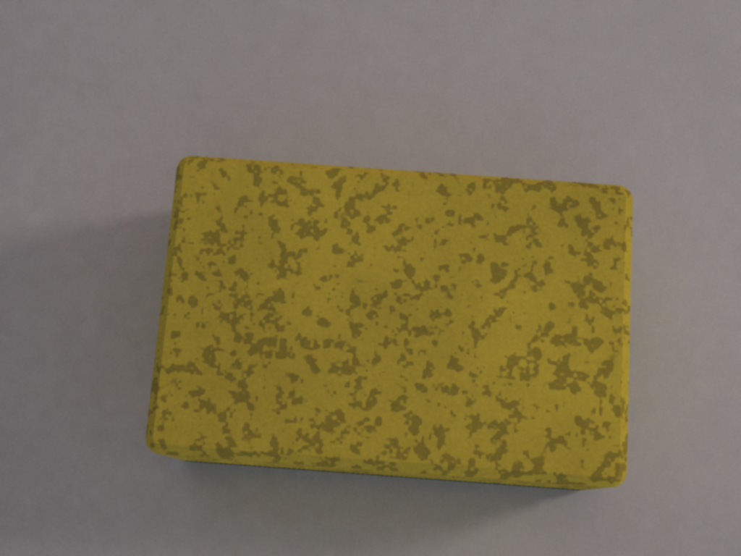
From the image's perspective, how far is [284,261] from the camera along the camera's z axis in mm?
238

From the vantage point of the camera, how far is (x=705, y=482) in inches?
10.50

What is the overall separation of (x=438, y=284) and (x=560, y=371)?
3.2 cm

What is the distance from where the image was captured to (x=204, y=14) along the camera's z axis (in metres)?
0.293

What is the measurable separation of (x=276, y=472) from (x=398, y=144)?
9.1 cm

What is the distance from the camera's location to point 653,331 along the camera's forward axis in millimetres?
275

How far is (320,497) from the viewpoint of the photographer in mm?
266

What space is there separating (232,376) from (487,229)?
6.5 centimetres

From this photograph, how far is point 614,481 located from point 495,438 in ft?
0.088

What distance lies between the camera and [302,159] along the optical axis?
0.934 ft

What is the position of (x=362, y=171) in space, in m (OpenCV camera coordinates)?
(-0.002, -0.024, 0.243)

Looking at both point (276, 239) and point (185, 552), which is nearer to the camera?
point (276, 239)

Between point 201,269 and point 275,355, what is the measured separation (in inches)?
1.00

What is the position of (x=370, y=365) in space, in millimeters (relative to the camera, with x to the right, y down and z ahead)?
(0, 19, 233)

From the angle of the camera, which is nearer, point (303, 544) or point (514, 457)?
point (514, 457)

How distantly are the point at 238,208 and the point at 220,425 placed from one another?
48 mm

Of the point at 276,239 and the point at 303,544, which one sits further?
the point at 303,544

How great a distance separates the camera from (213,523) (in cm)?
26.5

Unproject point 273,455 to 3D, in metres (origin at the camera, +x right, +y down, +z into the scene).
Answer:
(-0.021, 0.038, 0.230)

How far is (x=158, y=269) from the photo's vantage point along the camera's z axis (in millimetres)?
278

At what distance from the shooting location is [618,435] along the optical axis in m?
0.230
